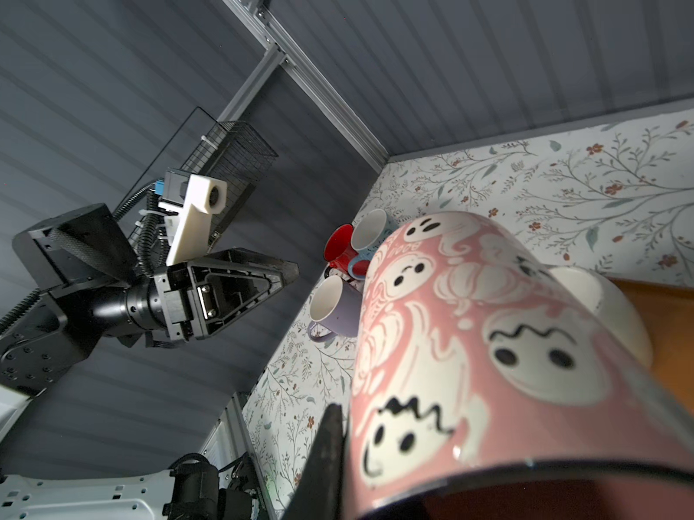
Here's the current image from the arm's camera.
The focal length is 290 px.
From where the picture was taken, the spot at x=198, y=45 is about 0.609 metres away.
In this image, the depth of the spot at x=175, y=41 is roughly 0.591 metres.
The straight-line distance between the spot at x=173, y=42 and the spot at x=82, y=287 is 0.556 metres.
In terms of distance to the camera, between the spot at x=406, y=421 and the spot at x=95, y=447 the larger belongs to the spot at x=95, y=447.
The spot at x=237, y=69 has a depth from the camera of 0.650 metres.
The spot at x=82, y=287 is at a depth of 0.253 metres.
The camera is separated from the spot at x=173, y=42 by 0.589 metres.
